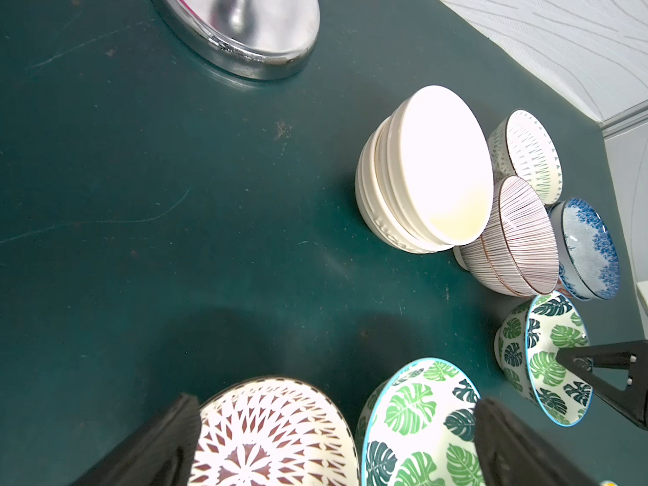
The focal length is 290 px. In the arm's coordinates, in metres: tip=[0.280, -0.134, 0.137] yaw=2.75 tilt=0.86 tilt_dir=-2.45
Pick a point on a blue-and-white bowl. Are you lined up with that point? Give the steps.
Blue-and-white bowl: pixel (588, 260)
Spot straight below the gripper: (272, 383)
Gap right in the picture ≈ 0.398 m
Gap up in the picture ≈ 0.108 m
Picture right, in the arm's axes = (cos(yaw), sin(yaw)) = (cos(2.75), sin(2.75)) = (-0.924, 0.382)
Picture up, in the arm's axes = (-sin(yaw), cos(yaw)) = (-0.382, -0.924)
Move = gap right × picture right + gap up × picture up = 0.398 × (-0.924, 0.382) + 0.108 × (-0.382, -0.924) = (-0.409, 0.052) m
New position = tip + move = (0.280, -0.134) + (-0.409, 0.052) = (-0.129, -0.082) m
Distance to move = √((-0.409)² + 0.052²) = 0.412 m
Lined up (within 0.02 m)? 0.412 ≥ 0.02, so no
